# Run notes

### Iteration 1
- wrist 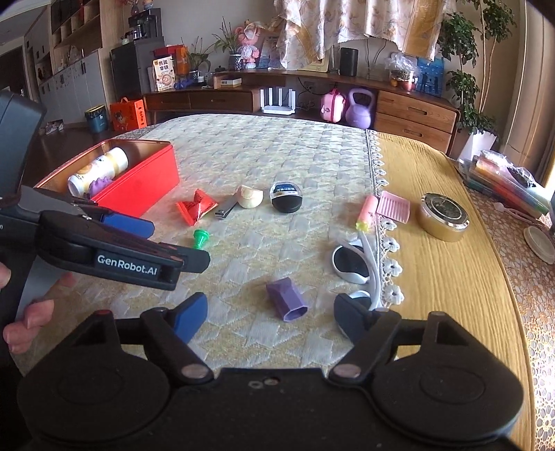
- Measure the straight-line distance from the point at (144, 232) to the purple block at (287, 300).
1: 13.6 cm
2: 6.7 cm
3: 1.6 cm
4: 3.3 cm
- 1
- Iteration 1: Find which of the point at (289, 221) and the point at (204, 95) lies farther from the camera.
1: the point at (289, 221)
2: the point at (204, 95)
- 2
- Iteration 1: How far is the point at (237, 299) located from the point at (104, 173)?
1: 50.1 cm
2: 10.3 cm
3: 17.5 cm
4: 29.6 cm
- 4

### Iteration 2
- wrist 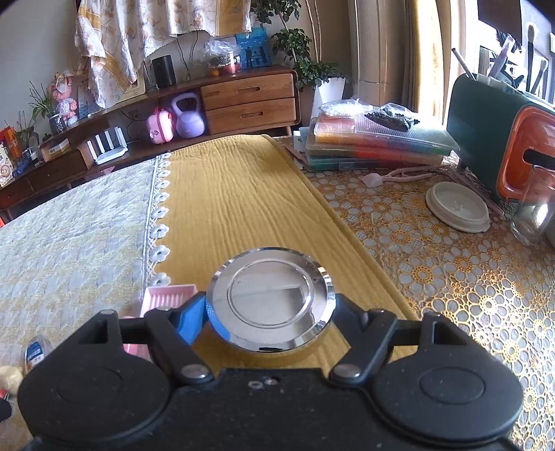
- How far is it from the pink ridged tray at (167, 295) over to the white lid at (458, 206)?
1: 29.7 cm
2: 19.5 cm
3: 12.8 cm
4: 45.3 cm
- 1
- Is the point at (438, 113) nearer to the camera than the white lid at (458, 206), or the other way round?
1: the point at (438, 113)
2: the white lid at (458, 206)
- 2
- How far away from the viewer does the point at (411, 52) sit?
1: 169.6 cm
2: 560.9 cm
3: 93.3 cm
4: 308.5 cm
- 3

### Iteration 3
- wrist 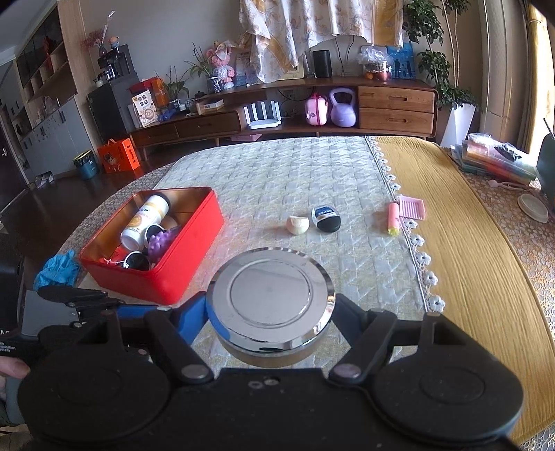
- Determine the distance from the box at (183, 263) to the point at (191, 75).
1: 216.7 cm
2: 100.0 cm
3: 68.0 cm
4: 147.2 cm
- 1

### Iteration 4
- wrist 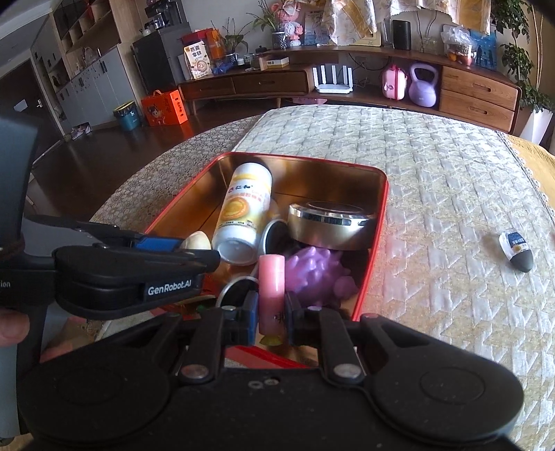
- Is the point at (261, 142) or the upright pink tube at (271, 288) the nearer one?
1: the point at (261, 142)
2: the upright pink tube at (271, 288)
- 2
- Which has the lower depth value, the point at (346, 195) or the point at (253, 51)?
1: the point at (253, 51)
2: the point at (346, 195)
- 2

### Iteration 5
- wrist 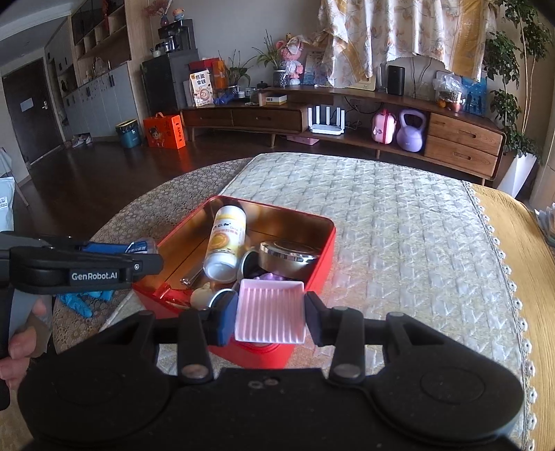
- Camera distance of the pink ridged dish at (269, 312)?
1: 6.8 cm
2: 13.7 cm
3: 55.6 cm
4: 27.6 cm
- 2
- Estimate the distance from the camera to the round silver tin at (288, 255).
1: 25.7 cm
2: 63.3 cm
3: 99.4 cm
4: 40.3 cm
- 1
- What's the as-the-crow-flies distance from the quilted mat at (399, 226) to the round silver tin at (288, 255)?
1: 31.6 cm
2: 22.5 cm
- 2
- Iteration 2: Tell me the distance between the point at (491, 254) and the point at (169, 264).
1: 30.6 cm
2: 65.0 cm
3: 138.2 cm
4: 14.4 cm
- 1
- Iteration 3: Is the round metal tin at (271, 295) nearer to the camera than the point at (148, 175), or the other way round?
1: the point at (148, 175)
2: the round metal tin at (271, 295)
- 2
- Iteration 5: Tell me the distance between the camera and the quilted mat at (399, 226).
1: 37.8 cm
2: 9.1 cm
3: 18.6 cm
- 1
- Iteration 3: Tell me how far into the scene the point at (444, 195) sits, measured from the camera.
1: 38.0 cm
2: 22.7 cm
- 1
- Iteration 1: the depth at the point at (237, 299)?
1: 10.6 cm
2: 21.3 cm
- 2
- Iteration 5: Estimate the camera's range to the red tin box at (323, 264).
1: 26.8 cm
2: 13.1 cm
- 1
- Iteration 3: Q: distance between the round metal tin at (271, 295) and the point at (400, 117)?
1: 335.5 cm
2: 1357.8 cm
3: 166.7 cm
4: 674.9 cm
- 3
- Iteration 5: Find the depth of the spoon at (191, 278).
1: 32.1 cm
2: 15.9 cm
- 1
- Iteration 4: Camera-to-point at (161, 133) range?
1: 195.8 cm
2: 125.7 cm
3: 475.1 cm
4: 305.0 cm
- 1
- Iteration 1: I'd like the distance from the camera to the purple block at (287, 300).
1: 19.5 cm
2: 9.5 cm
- 1
